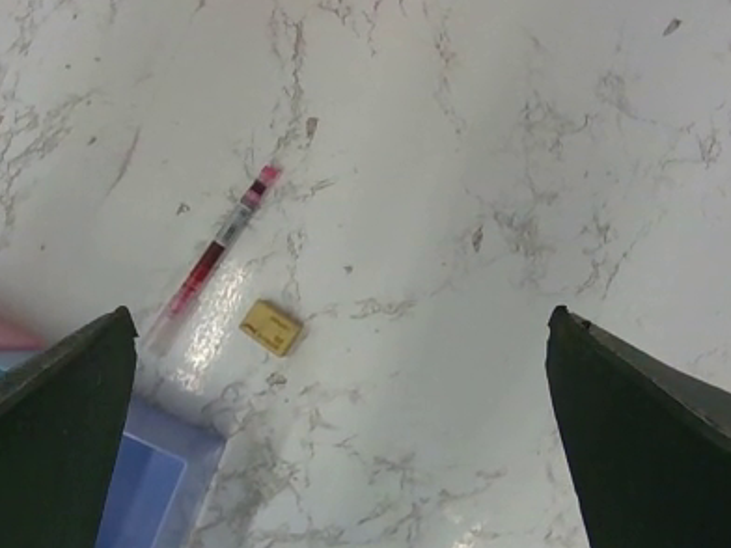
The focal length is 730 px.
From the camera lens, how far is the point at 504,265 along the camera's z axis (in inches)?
17.35

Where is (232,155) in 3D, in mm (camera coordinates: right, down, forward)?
(-88, -78, 475)

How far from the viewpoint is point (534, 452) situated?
0.429 metres

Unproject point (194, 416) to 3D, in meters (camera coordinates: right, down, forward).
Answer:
(-0.108, 0.090, 0.463)

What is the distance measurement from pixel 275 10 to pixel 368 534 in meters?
0.339

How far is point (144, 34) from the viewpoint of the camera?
494mm

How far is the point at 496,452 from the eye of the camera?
43.2 centimetres

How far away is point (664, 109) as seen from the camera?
43.4 centimetres

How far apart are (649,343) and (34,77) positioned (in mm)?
445

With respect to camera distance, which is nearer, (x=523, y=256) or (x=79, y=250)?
(x=523, y=256)

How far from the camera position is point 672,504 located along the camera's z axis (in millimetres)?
95

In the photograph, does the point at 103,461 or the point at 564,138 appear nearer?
the point at 103,461

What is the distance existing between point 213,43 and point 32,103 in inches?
5.45

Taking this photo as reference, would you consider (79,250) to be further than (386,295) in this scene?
Yes

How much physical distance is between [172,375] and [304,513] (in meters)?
0.119

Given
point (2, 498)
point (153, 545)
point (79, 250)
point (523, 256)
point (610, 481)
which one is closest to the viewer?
point (2, 498)

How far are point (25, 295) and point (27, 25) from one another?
19.6cm

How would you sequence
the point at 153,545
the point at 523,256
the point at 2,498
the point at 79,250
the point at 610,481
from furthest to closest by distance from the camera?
the point at 79,250 > the point at 523,256 > the point at 153,545 > the point at 610,481 > the point at 2,498

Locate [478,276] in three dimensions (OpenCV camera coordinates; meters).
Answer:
(0.068, 0.001, 0.443)

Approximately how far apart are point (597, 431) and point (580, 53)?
14.72 inches

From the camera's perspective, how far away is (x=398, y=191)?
455mm

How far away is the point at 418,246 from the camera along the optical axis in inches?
17.72

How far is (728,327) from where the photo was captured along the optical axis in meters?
0.418
